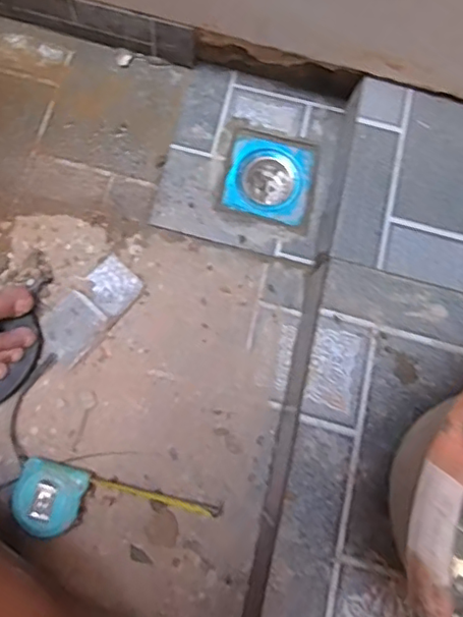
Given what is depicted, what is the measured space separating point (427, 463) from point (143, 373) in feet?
1.097

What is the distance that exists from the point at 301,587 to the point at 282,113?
1.613 feet

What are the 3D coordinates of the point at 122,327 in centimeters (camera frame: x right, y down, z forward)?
(-12.1, 1.7, 64.9)

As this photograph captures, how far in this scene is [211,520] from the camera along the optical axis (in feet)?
2.087

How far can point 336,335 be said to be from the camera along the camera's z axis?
1.937ft

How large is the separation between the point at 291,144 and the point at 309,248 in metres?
0.133

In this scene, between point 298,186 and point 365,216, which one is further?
point 298,186

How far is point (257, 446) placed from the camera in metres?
0.651

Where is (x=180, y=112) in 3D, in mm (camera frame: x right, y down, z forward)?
(-62, -243, 684)

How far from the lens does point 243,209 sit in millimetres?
684

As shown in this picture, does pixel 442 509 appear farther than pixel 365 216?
No

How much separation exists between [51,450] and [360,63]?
52.4cm

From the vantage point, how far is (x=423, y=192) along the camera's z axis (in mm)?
613

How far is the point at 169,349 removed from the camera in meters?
0.655

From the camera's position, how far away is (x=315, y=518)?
571mm

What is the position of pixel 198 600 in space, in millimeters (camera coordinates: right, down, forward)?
(-35, 272, 631)

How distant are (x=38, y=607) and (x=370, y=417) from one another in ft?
1.037

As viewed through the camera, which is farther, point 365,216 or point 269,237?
point 269,237

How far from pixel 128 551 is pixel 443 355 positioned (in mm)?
360

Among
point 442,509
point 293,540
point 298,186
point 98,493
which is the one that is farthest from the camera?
point 298,186

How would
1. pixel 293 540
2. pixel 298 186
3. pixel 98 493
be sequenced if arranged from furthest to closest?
pixel 298 186
pixel 98 493
pixel 293 540

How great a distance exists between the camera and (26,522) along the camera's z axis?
585 millimetres

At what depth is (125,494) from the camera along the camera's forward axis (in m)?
0.636
